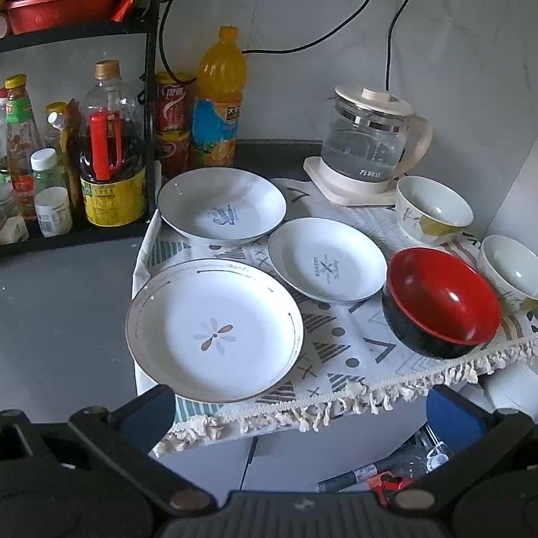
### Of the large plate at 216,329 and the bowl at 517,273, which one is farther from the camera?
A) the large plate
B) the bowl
B) the bowl

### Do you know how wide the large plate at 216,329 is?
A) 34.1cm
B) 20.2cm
B) 20.2cm

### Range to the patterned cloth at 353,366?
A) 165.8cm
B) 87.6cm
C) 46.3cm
C) 46.3cm

